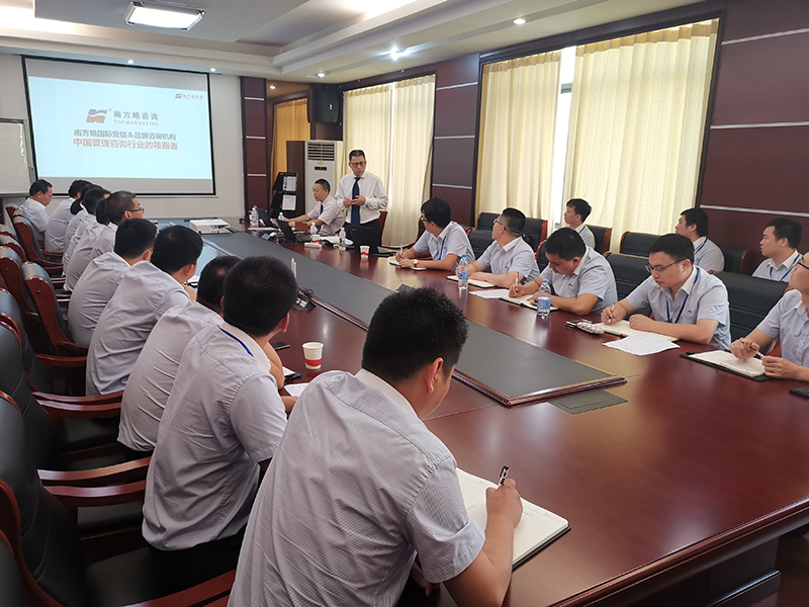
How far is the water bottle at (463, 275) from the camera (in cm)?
393.5
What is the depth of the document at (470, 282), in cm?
432.4
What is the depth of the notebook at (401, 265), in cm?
479.0
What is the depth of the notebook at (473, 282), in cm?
432.4
